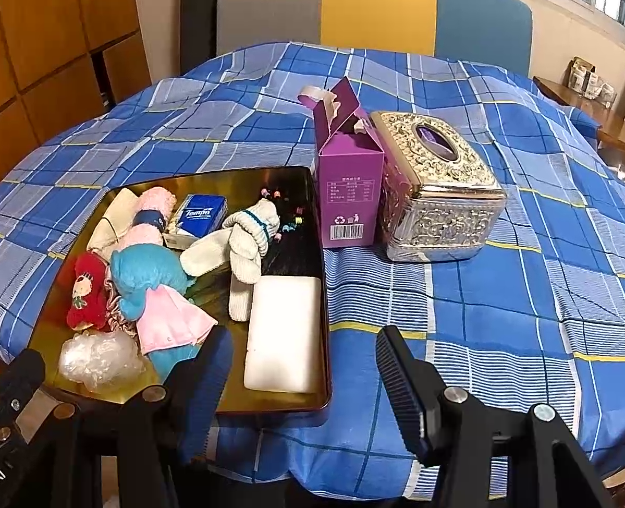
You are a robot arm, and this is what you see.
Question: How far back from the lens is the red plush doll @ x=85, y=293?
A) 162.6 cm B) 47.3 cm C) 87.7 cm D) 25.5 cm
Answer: D

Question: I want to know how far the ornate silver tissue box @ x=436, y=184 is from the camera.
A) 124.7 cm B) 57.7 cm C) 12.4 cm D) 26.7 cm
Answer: D

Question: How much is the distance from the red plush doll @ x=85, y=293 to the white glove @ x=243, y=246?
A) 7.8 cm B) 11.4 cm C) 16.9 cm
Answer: C

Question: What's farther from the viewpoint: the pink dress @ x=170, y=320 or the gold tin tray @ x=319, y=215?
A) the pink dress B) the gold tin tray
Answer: B

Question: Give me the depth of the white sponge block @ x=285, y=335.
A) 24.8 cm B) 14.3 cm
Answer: A

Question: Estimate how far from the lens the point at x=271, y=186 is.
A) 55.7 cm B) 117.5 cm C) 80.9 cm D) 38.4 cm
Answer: D

